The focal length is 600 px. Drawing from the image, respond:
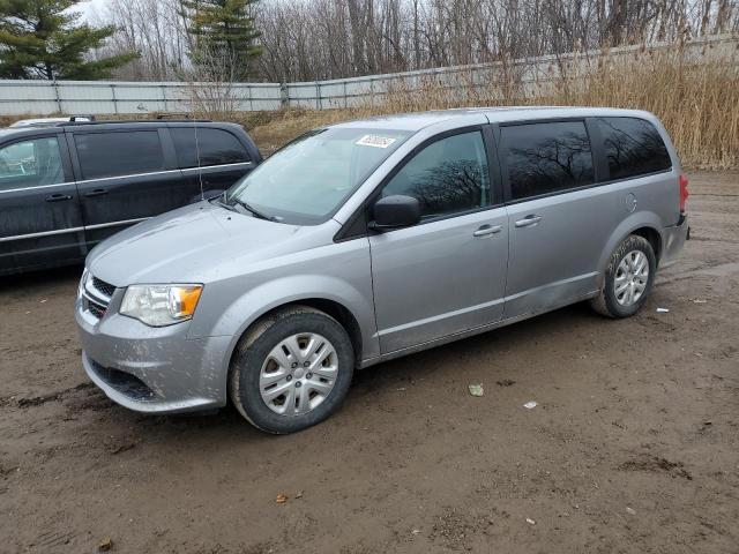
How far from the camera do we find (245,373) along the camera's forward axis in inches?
129

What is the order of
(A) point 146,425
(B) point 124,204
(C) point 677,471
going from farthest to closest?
(B) point 124,204 → (A) point 146,425 → (C) point 677,471

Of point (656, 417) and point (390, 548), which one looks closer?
point (390, 548)

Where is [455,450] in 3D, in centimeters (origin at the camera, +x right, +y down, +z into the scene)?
(47, 96, 329)

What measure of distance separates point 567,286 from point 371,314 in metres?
1.81

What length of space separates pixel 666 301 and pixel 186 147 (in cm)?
556

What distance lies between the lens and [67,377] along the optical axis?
434 cm

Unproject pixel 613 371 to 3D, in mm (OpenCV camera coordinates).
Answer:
(1714, 661, 4199)

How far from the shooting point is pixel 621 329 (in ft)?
16.1

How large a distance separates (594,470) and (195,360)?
215 centimetres

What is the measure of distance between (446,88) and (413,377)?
12964 mm

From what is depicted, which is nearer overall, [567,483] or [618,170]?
[567,483]

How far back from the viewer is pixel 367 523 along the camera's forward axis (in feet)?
9.02

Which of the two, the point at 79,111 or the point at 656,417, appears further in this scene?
the point at 79,111

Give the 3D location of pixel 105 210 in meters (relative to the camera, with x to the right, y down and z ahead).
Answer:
(-2.92, -0.74, 6.63)

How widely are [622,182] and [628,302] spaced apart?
1026 millimetres

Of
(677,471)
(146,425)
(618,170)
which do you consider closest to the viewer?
(677,471)

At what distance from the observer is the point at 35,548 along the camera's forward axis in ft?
8.71

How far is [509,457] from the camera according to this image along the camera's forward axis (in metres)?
3.22

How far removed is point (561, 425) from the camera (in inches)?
139

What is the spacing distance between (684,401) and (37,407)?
4.16 meters

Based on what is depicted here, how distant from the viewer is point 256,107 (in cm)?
3575

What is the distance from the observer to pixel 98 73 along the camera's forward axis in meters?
36.9
